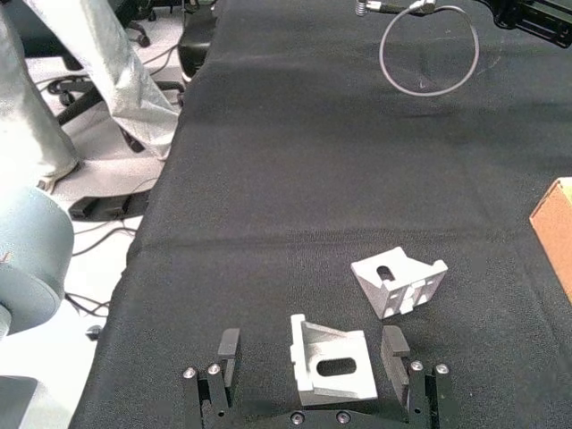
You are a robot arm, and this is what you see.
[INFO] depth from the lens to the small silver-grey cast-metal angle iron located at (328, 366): 19 cm.
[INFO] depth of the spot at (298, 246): 25 cm.
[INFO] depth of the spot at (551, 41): 25 cm.
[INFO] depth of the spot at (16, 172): 123 cm.
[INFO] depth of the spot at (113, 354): 21 cm.
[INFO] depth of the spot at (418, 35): 42 cm.
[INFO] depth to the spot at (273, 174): 29 cm.
